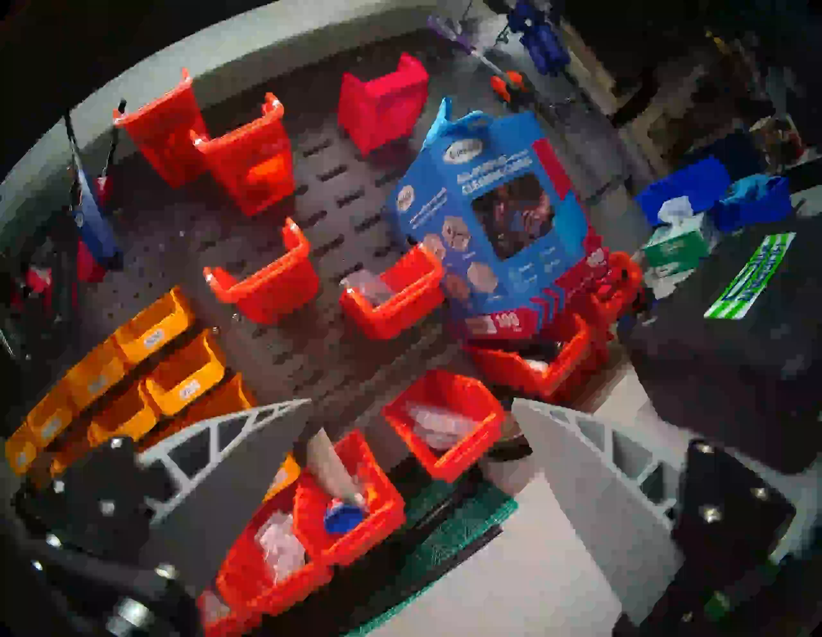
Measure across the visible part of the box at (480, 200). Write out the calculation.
True span: about 26.1 cm
Edges: (434, 126), (553, 317)
Apparent span = sqrt((553 - 434)^2 + (317 - 126)^2) = 225 px
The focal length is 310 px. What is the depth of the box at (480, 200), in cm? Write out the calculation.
Distance = focal length * true span / apparent span = 310 * 26.1 / 225 = 36.0 cm
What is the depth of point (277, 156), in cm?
34.8
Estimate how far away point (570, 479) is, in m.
0.078
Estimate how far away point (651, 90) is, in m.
0.545
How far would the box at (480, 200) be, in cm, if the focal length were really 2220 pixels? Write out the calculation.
Distance = focal length * true span / apparent span = 2220 * 26.1 / 225 = 257.5 cm
